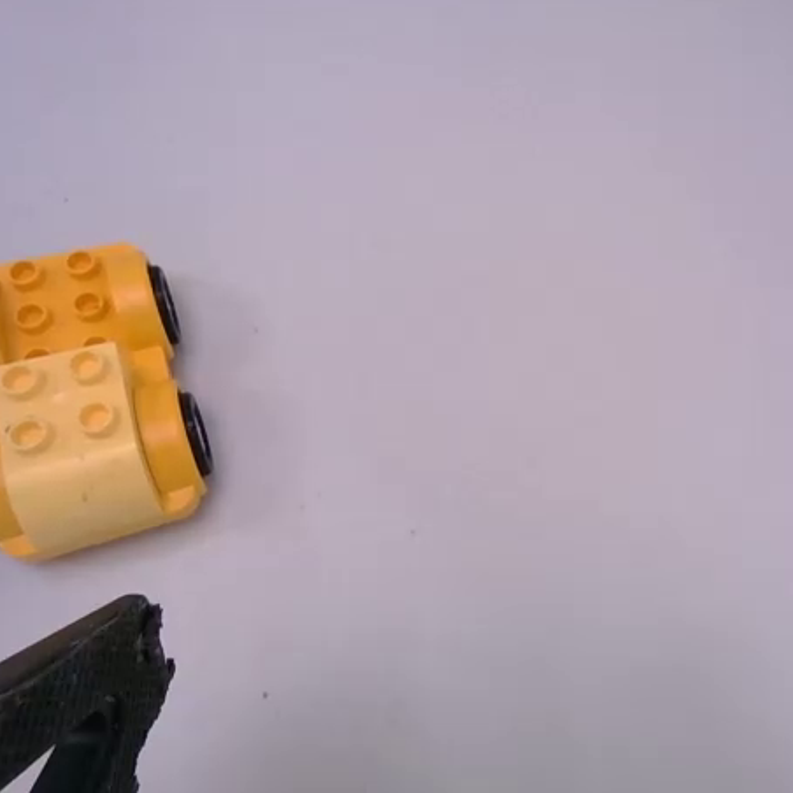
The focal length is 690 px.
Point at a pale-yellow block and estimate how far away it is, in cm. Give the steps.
Position in the image: (78, 486)
Edge pixels: (49, 357), (95, 542)
Apparent span = √((95 − 49)² + (542 − 357)²) = 191 px
Real span ≈ 5.2 cm
Distance from the camera = focal length × real span / apparent span = 690 × 5.2 / 191 = 18.8 cm
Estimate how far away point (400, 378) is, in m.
0.25
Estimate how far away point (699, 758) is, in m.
0.21
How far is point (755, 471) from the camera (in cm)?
25.9
